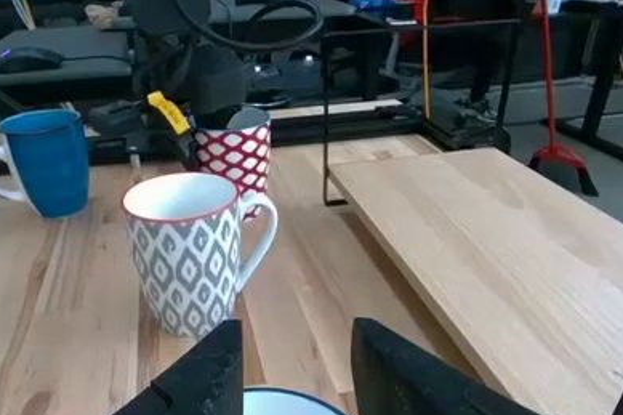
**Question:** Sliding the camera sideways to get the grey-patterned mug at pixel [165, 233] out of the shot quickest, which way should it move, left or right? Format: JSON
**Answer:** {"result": "right"}

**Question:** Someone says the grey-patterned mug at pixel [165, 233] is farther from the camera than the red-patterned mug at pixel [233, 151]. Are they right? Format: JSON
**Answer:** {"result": "no"}

